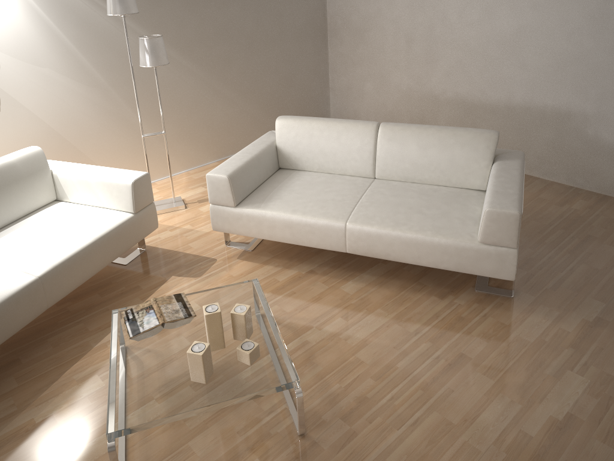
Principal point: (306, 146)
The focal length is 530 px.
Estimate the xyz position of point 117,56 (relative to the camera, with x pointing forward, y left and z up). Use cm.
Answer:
(410, 148, 70)

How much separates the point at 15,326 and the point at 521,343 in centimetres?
236

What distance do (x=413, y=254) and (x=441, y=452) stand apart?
1003 millimetres

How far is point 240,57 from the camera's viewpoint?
490 cm

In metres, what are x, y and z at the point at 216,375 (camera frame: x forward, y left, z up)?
(2.04, 0.35, -0.89)

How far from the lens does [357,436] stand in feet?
6.69

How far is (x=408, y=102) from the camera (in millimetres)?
5041

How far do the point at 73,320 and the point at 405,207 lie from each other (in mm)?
1906

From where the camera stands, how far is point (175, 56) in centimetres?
445

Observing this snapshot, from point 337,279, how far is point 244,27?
2713mm

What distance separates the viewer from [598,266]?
3046mm

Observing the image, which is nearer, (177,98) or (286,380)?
(286,380)

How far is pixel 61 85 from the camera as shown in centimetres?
386

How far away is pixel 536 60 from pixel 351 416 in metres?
3.03

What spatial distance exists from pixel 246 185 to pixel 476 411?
5.75ft

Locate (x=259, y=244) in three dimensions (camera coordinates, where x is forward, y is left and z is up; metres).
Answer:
(3.46, 0.31, -0.65)

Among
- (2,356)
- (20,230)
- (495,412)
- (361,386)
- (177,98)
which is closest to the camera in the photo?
(495,412)

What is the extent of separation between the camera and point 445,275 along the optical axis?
3.03m

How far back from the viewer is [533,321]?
103 inches

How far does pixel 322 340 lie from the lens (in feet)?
8.40

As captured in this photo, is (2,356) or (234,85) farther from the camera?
(234,85)

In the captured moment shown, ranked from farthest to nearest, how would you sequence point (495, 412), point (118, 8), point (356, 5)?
point (356, 5) → point (118, 8) → point (495, 412)
